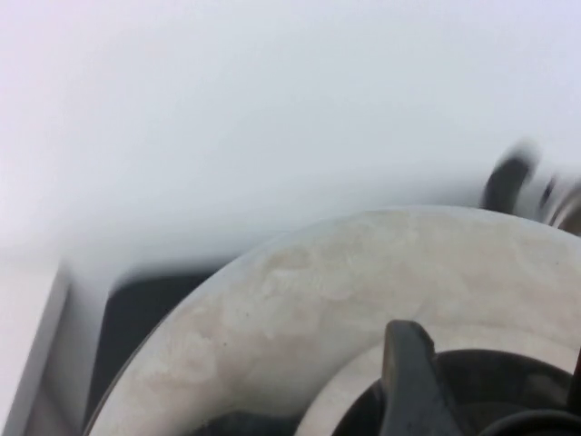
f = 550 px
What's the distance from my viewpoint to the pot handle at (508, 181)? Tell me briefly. Close to 51.0 cm.
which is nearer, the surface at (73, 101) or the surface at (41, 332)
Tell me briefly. The surface at (73, 101) sits closer.
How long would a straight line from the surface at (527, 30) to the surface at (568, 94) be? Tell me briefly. That's roughly 7.4 cm.
